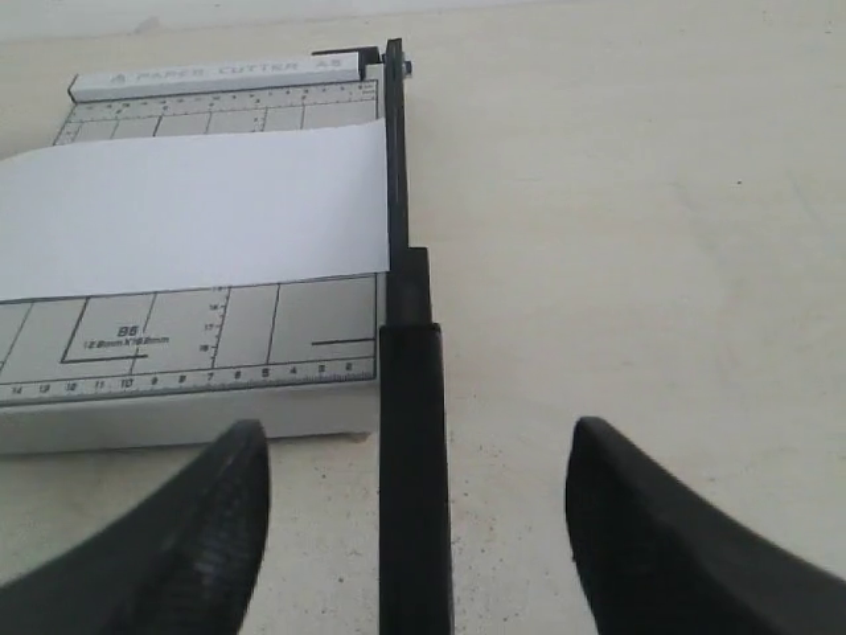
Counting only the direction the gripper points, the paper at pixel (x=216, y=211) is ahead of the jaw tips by 18.1 cm.
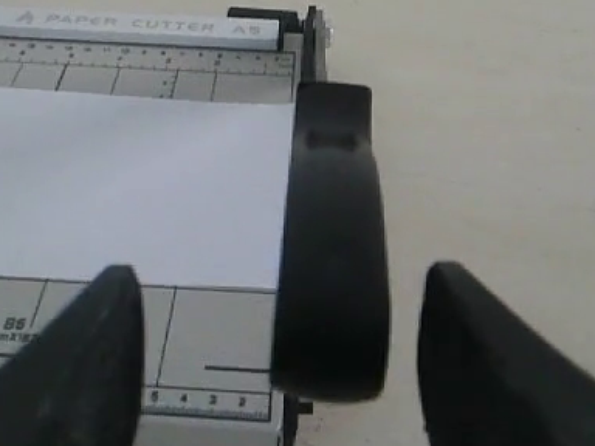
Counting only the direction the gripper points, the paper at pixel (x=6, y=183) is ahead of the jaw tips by 19.0 cm.
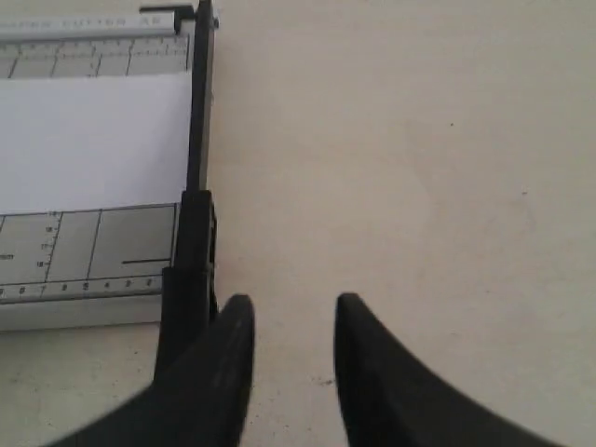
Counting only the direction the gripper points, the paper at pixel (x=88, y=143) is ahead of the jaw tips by 16.3 cm.
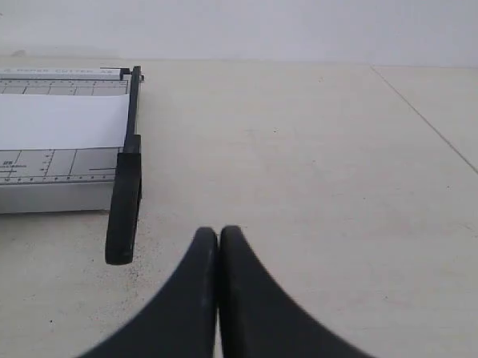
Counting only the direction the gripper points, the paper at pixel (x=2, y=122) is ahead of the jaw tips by 28.2 cm.
